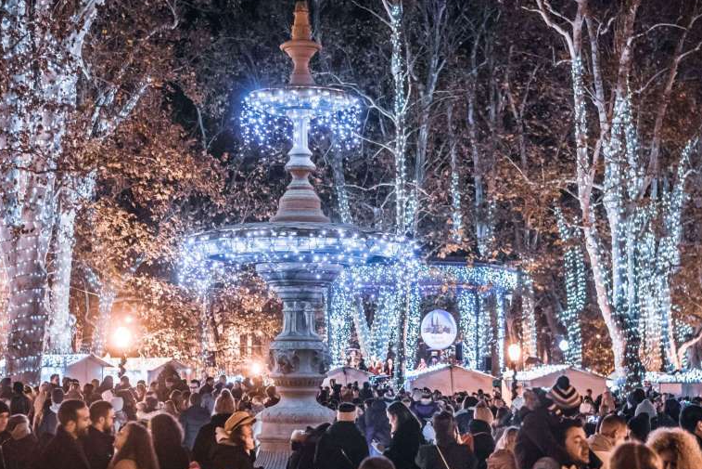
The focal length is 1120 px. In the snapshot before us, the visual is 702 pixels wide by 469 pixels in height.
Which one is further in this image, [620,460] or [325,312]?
[325,312]

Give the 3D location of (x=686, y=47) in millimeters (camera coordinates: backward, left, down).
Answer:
(-37198, -11213, -6226)

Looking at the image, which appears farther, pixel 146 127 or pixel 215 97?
pixel 215 97

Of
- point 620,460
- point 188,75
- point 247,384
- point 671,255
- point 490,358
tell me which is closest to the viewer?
point 620,460

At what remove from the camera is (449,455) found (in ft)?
31.7

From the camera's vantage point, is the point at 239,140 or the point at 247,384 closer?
the point at 247,384

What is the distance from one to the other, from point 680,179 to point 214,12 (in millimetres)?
18958

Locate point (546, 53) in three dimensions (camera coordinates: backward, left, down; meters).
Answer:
(-41.92, -7.35, -6.79)

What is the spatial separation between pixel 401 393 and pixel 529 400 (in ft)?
32.5

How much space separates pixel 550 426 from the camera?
8597 millimetres

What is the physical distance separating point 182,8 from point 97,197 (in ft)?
29.7

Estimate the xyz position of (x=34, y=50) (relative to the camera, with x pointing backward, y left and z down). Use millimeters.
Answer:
(-21265, 5965, -3462)

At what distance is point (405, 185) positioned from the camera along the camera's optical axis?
121ft

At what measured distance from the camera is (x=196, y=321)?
50.5 metres

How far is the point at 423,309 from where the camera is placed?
59.5m

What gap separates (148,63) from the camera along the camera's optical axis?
2942 centimetres

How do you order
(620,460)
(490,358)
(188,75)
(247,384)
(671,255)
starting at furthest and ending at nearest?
(490,358) > (671,255) > (188,75) > (247,384) > (620,460)

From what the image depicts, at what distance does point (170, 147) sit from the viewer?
29736 millimetres

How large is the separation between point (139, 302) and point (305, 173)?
33.1 metres

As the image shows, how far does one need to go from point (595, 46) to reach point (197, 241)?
16443 mm

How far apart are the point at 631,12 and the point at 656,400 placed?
442 inches

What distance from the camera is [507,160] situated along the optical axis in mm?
34027

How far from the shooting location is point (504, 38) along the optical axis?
1611 inches
